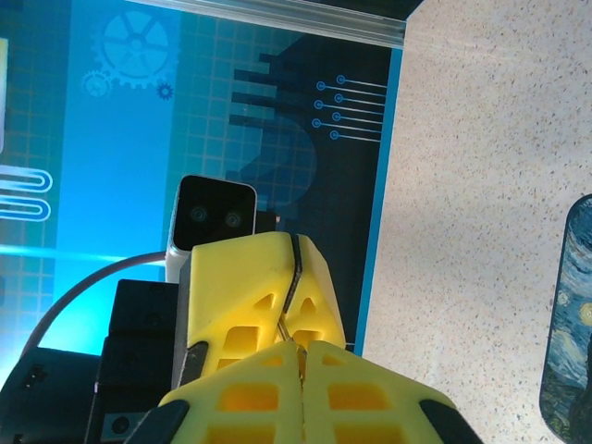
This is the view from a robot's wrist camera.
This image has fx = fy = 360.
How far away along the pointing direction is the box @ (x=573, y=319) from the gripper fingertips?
0.078 meters
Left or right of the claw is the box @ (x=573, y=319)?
Right
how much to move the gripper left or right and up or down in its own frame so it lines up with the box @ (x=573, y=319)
Right: 0.142 meters, down: 0.054 meters
